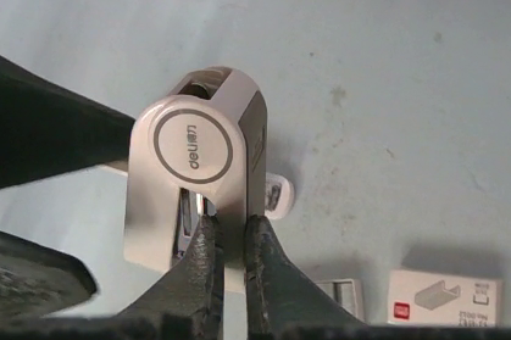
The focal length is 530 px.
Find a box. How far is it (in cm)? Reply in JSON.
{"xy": [433, 299], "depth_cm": 27.1}
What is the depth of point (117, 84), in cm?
47.7
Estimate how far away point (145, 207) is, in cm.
14.8
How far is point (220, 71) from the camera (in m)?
0.146
